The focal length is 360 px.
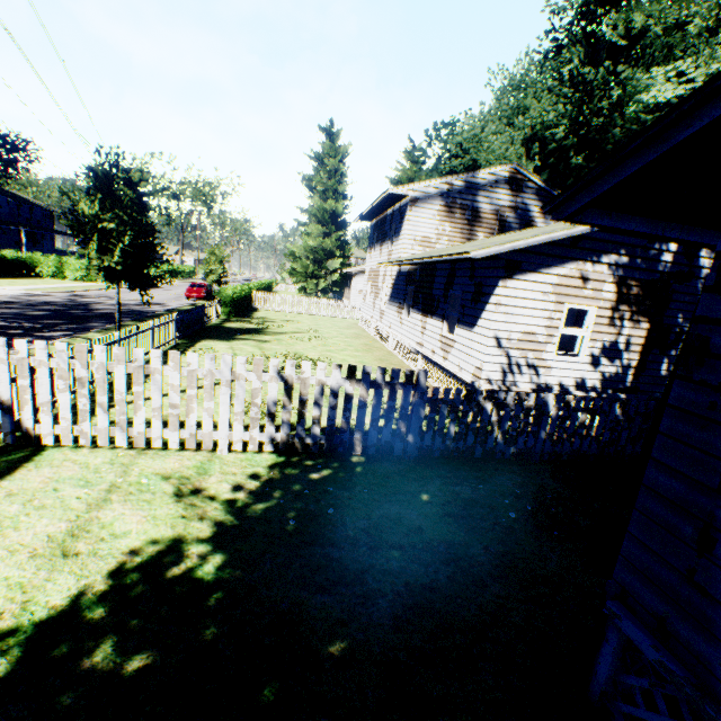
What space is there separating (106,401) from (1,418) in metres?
1.66

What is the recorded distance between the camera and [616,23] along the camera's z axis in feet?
86.0

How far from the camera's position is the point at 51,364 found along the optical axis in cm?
609

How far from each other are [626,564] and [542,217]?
20.6m

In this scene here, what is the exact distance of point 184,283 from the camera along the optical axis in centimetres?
5591

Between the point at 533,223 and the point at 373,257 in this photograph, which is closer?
the point at 533,223

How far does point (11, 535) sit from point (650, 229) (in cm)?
804

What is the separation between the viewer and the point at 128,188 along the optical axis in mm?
13656

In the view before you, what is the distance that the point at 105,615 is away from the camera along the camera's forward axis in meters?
3.59

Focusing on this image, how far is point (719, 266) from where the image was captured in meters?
2.61

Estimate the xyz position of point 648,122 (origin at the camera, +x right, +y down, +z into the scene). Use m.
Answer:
(17.59, -14.56, 22.03)

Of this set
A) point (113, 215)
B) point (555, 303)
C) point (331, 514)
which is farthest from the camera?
point (113, 215)

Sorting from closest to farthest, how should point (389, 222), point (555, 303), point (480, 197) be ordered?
point (555, 303) → point (480, 197) → point (389, 222)

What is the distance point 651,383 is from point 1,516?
49.9ft

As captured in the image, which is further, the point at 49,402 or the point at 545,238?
the point at 545,238

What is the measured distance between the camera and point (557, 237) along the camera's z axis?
9000 millimetres

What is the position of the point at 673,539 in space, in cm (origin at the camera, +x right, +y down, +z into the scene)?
(240, 137, 277)

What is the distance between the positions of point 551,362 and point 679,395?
8.18m

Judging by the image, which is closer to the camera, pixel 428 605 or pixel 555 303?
pixel 428 605

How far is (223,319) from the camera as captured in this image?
24.0 meters

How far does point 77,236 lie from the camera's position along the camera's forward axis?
13.1 metres

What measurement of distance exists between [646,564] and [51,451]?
27.7 feet

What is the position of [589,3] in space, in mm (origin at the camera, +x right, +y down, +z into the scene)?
(17737, -27586, 27891)
